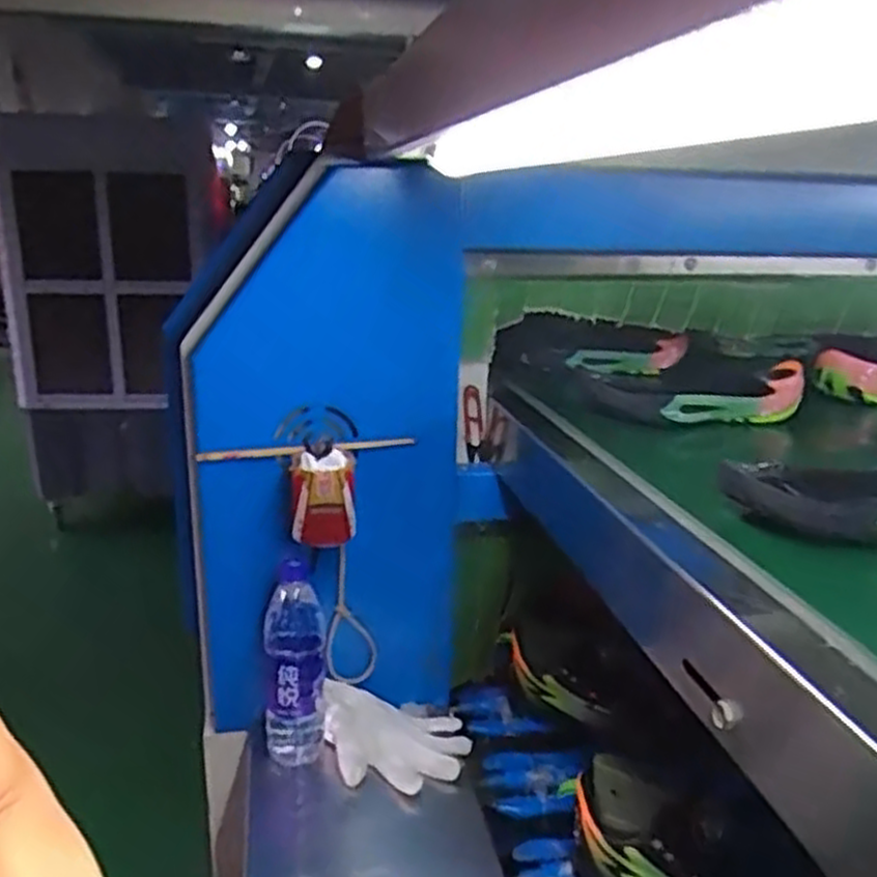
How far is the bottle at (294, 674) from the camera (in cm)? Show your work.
Edges: (294, 558), (294, 767)
Physical span ≈ 22.8 cm
Apparent span = 767 − 558 = 209 px
Focal length ≈ 810 px
Distance = focal length × physical span ÷ apparent span = 810 × 22.8 ÷ 209 = 88.4 cm
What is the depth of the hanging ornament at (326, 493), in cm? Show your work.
Edges: (334, 449), (336, 548)
Physical span ≈ 10.3 cm
Apparent span = √((336 − 334)² + (548 − 449)²) = 99 px
Distance = focal length × physical span ÷ apparent span = 810 × 10.3 ÷ 99 = 84.3 cm
